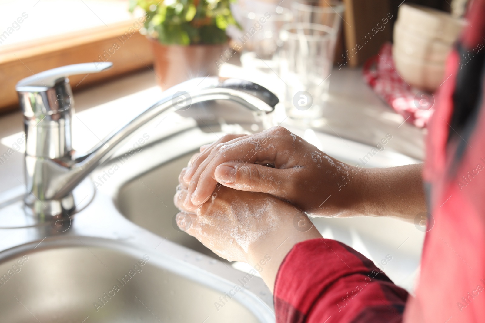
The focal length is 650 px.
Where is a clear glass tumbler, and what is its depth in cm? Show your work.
Pixel: (305, 68)
Opposite edges: (304, 118), (306, 24)
Apparent span = √((306 - 304)² + (118 - 24)²) = 94 px
Actual span ≈ 13.1 cm
Depth = focal length · actual span / apparent span = 650 · 13.1 / 94 = 90.6 cm
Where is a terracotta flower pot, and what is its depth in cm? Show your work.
Pixel: (185, 62)
Opposite edges: (154, 66), (226, 48)
Apparent span = √((226 - 154)² + (66 - 48)²) = 74 px
Actual span ≈ 9.9 cm
Depth = focal length · actual span / apparent span = 650 · 9.9 / 74 = 87.0 cm
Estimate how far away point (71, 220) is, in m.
0.672
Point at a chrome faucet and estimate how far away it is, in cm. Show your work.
Pixel: (58, 122)
Opposite edges: (25, 155), (254, 83)
Apparent span = √((254 - 25)² + (155 - 83)²) = 240 px
Actual span ≈ 23.7 cm
Depth = focal length · actual span / apparent span = 650 · 23.7 / 240 = 64.2 cm
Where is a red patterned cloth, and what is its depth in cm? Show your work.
Pixel: (397, 89)
Opposite edges: (370, 58), (427, 124)
Apparent span = √((427 - 370)² + (124 - 58)²) = 87 px
Actual span ≈ 12.7 cm
Depth = focal length · actual span / apparent span = 650 · 12.7 / 87 = 94.9 cm
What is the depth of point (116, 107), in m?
0.856
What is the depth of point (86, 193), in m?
0.703
